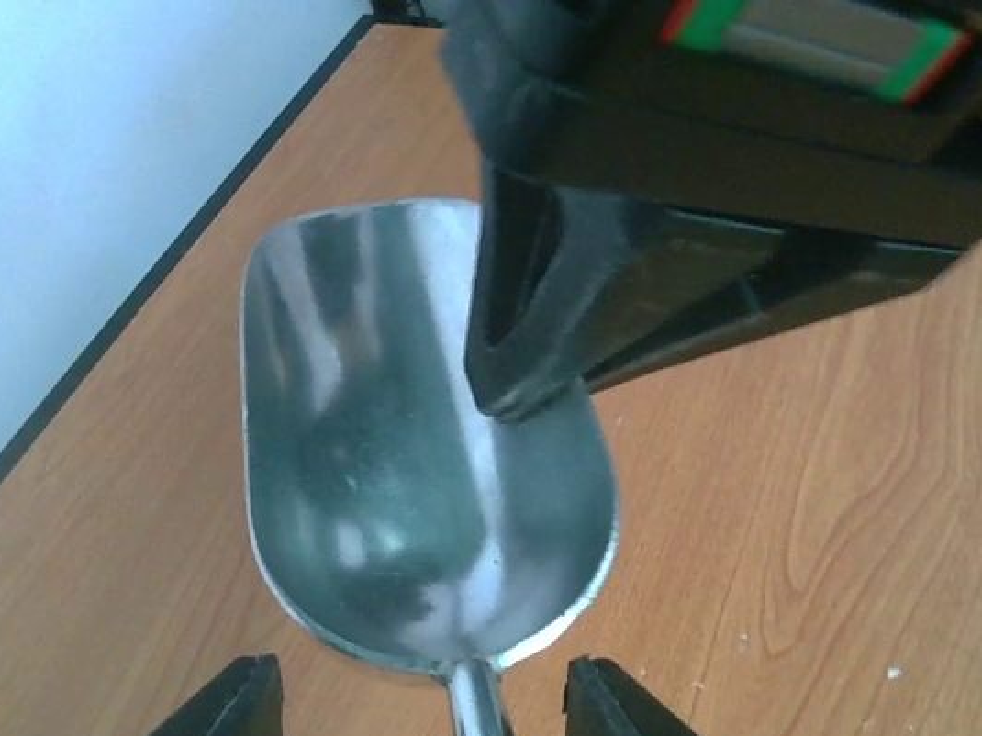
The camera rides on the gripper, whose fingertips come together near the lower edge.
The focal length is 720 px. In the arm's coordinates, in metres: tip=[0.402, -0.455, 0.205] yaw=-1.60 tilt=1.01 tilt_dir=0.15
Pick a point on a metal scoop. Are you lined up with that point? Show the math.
Metal scoop: pixel (437, 536)
Going straight down, the gripper lands at: (426, 703)
Gap right in the picture: about -0.005 m
Gap up in the picture: about 0.037 m
Picture right, in the arm's axes = (cos(yaw), sin(yaw)) = (cos(-1.60), sin(-1.60)) = (-0.029, -1.000)
Picture up, in the arm's axes = (-sin(yaw), cos(yaw)) = (1.000, -0.029)
Move = gap right * picture right + gap up * picture up = -0.005 * (-0.029, -1.000) + 0.037 * (1.000, -0.029) = (0.037, 0.004) m
New position = tip + move = (0.402, -0.455) + (0.037, 0.004) = (0.439, -0.451) m
Length of the move = sqrt(0.037^2 + 0.004^2) = 0.037 m
Lined up (within 0.02 m)? 0.037 >= 0.02, so no
